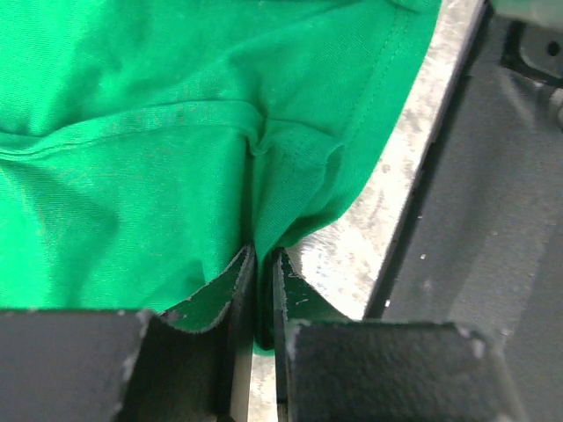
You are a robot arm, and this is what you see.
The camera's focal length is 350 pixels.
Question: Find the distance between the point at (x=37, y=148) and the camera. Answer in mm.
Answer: roughly 139 millimeters

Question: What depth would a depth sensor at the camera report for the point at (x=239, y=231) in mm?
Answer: roughly 148 millimeters

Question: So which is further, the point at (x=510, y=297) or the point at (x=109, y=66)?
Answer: the point at (x=510, y=297)

